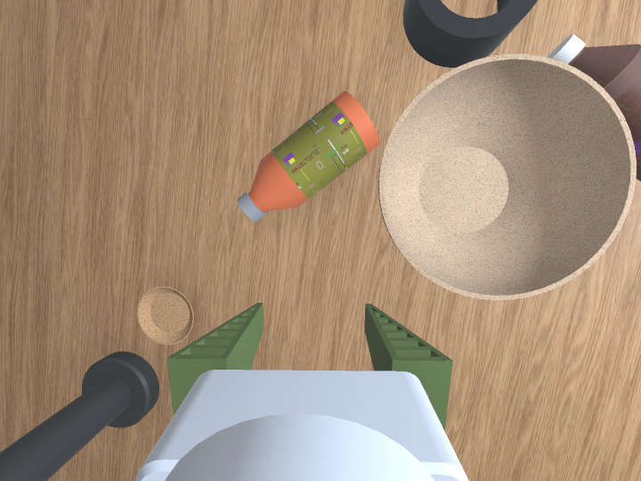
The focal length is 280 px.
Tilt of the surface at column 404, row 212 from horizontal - 45 degrees
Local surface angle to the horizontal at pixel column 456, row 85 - 75 degrees
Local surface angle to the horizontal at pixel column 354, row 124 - 13 degrees
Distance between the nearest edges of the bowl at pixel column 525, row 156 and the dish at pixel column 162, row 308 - 0.24 meters
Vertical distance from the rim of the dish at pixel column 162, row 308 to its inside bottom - 0.01 meters
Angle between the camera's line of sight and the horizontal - 82 degrees
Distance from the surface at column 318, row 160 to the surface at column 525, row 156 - 0.20 meters
